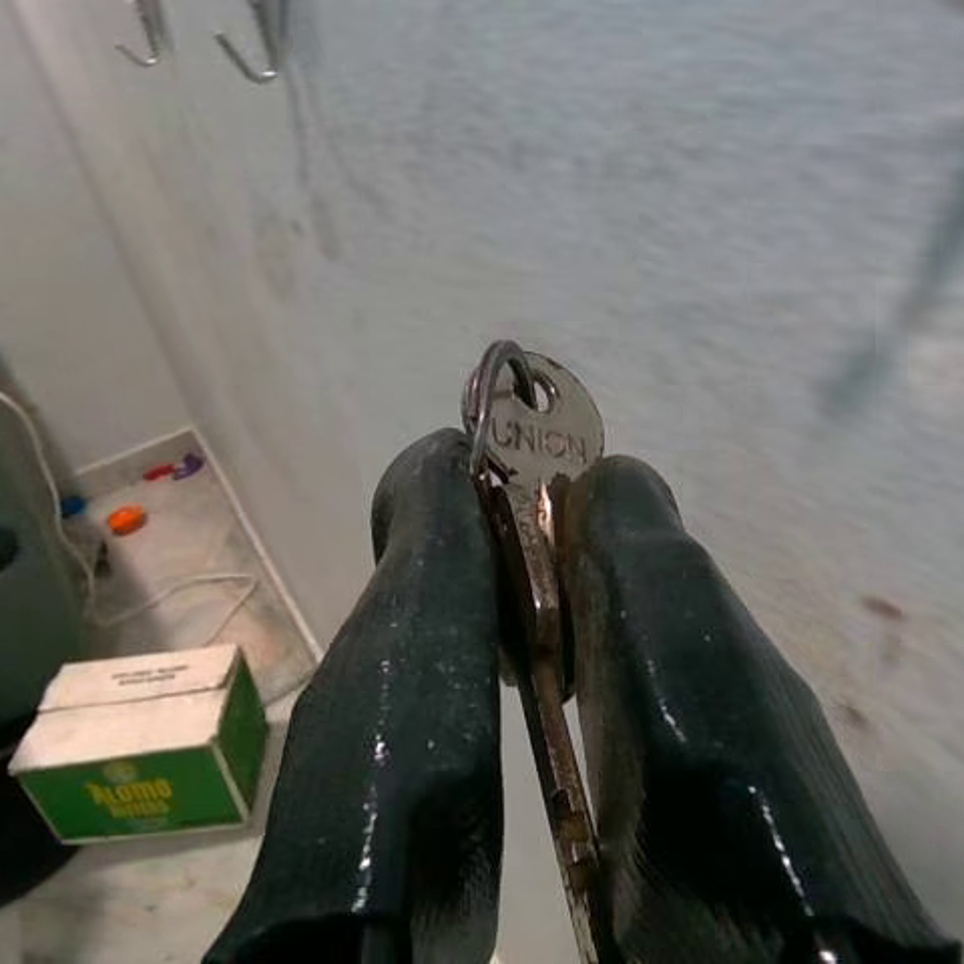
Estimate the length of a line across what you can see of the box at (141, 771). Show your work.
Real size ~ 22.9 cm
Edges: (127, 656), (149, 834)
Apparent size = sqrt((149 - 127)**2 + (834 - 656)**2) = 179 px
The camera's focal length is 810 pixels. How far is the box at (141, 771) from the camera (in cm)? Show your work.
Depth = focal length * real size / apparent size = 810 * 22.9 / 179 = 103.6 cm
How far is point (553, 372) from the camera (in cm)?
12.4
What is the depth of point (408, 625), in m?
0.065
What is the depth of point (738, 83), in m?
0.113
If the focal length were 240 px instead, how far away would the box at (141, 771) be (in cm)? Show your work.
Depth = focal length * real size / apparent size = 240 * 22.9 / 179 = 30.7 cm
